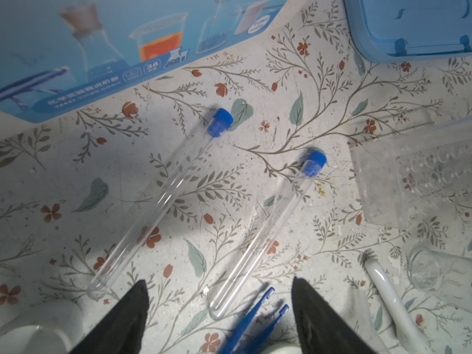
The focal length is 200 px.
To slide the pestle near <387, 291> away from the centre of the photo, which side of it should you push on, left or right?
left
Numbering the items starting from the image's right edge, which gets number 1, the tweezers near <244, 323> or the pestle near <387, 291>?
the pestle
